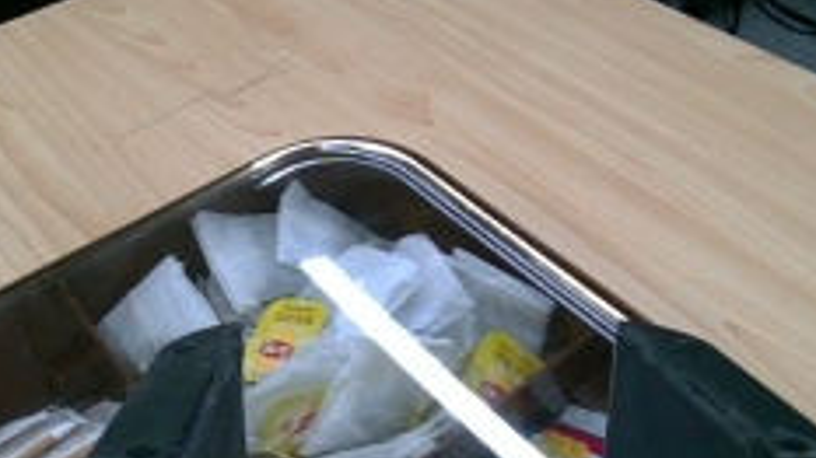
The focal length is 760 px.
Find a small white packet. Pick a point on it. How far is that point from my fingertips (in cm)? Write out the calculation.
Where the fingertips would meet: at (423, 369), depth ≈ 11.2 cm
Small white packet: at (159, 312), depth ≈ 25.4 cm
Ahead = object depth - fingertip depth = 25.4 - 11.2 = 14.2 cm
Right of the fingertips ≈ -7.7 cm
Down from the fingertips ≈ -1.0 cm
Distance = √(ahead² + right² + down²) = √(14.2² + (-7.7)² + (-1.0)²) = 16.2 cm
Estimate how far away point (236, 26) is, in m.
0.450
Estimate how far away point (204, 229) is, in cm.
26.3
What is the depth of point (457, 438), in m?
0.223
